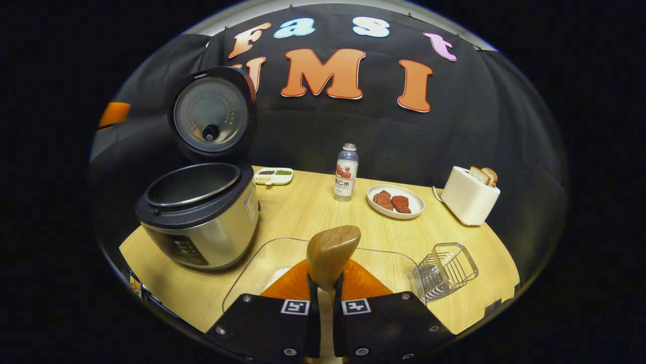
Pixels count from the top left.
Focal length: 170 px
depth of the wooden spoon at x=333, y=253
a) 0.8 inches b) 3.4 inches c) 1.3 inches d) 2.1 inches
b)
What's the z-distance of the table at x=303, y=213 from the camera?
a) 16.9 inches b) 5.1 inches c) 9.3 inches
a)
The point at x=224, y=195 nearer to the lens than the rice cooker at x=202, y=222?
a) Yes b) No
b)
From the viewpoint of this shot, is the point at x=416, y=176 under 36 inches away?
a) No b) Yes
b)
